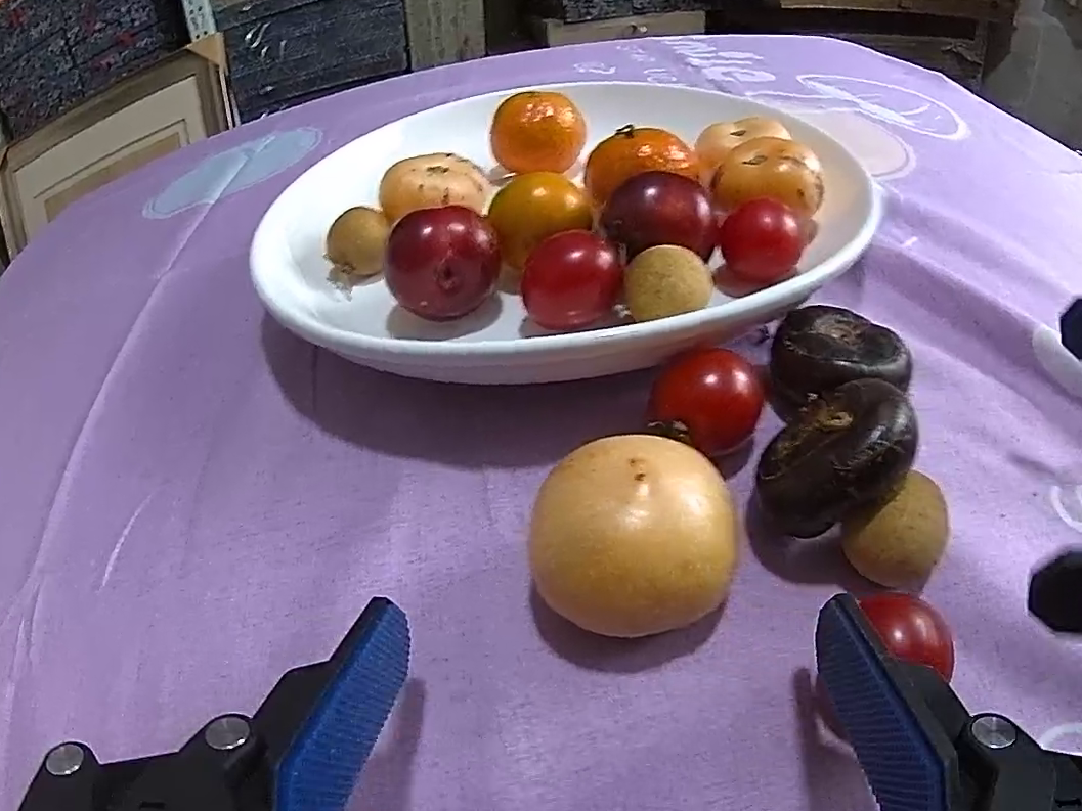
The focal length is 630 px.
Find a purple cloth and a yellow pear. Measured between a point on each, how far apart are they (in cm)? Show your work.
Purple cloth: pixel (203, 517), depth ≈ 16.7 cm
Yellow pear: pixel (632, 534), depth ≈ 11.9 cm
Difference in the image plane ≈ 13.4 cm
Depth difference = 16.7 − 11.9 = 4.8 cm
Distance = √(difference in the image plane² + depth difference²) = √(13.4² + 4.8²) = 14.2 cm
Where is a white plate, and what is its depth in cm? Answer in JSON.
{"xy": [305, 274], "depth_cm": 22.5}
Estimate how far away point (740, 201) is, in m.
0.22
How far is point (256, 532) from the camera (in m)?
0.16
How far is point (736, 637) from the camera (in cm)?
13.8
